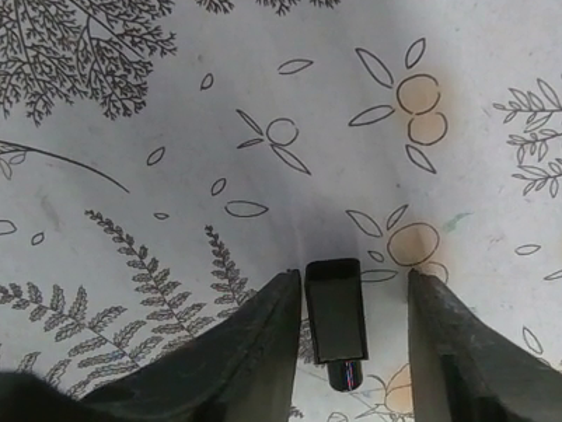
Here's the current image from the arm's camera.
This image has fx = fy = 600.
Question: From the camera's point of view, is point (433, 223) or point (103, 346) farther away?
Answer: point (103, 346)

Question: In this image, is the black cap at (335, 311) over 30 cm away from the camera? Answer yes or no.
Answer: no

Question: I'd like the distance from the camera to point (73, 105). [centimetres]
Answer: 14.0

